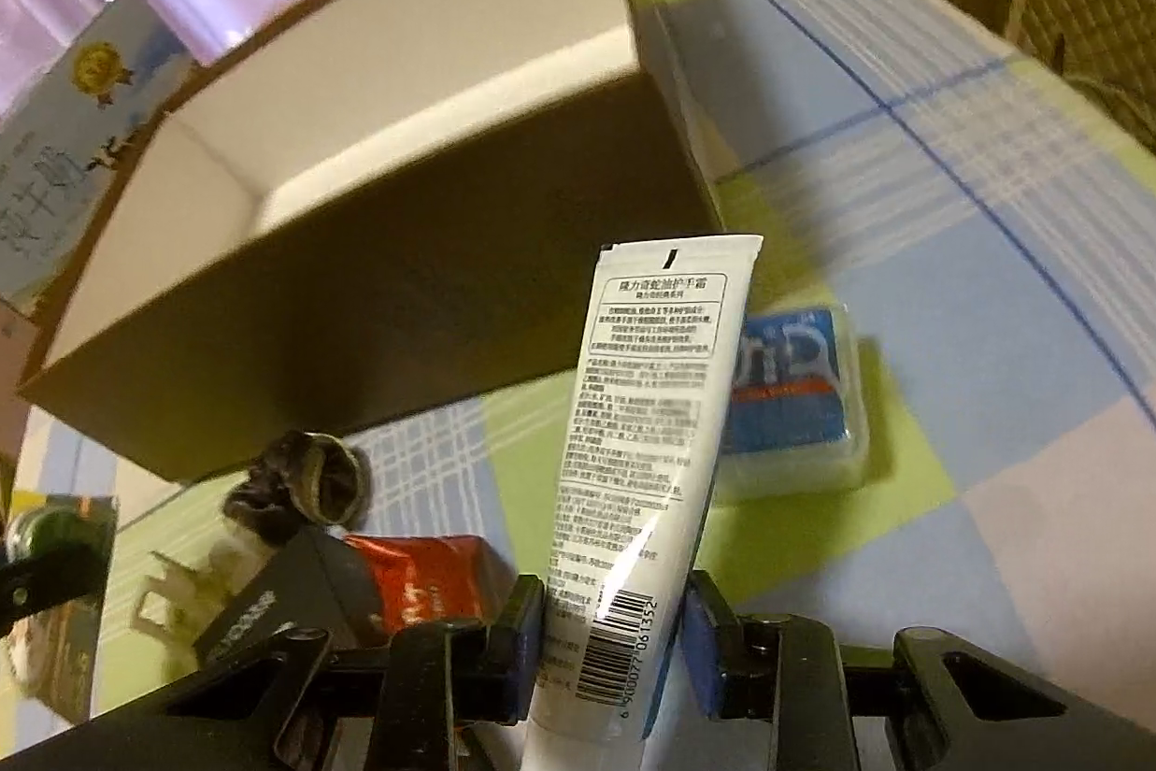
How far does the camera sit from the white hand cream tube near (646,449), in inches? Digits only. 5
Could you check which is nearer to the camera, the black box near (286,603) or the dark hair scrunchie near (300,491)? black box
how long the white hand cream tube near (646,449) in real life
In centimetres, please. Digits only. 11
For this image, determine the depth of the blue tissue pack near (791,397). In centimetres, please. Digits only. 21
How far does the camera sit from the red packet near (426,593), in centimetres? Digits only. 21
